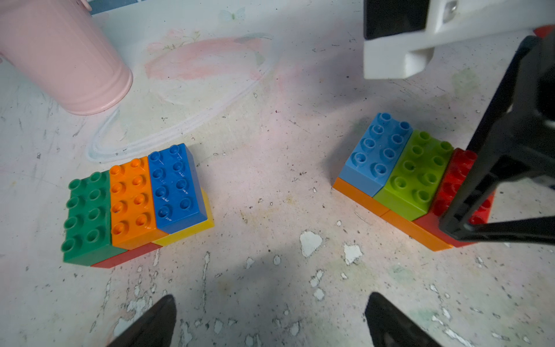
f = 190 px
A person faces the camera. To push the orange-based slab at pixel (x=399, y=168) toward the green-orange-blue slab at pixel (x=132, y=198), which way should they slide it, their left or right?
Right
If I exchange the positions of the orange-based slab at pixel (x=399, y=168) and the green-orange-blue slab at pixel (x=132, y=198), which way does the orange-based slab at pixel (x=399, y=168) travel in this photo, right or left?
Left
